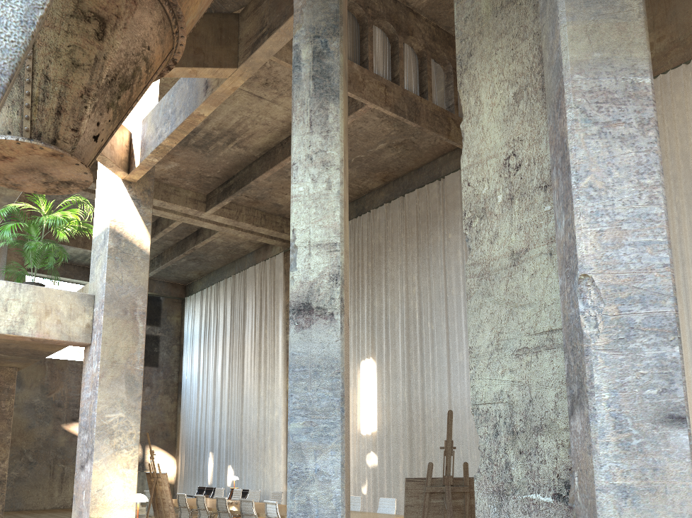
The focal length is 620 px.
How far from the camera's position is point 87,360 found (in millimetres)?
8680

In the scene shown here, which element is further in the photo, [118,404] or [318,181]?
[118,404]

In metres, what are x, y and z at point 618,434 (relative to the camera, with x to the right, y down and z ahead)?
(0.92, 0.59, 2.02)

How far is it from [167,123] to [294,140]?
15.4ft

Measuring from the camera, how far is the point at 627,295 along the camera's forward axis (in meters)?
2.17

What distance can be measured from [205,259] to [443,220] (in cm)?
1163

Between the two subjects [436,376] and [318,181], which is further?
[436,376]

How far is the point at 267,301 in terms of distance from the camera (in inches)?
848

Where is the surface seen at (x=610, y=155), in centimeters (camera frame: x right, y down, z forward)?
(97, -37, 234)

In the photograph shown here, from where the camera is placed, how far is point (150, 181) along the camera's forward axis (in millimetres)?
9472

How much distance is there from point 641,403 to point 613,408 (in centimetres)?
9

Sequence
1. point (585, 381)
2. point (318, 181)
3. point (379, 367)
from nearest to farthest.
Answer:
point (585, 381) < point (318, 181) < point (379, 367)

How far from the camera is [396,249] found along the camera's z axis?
1682 centimetres

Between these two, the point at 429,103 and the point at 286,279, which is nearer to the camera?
the point at 429,103

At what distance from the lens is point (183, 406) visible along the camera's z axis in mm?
25195

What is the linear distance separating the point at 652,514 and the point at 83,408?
811 centimetres

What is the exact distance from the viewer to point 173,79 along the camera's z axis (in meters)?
13.3

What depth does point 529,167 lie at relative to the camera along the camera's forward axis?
11.4ft

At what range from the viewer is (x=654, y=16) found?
12623 mm

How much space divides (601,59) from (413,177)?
14.7 meters

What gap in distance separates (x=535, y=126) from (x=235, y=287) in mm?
20723

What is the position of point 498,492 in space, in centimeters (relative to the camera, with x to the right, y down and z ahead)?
(81, 123, 315)

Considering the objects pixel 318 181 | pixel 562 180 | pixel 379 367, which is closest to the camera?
pixel 562 180
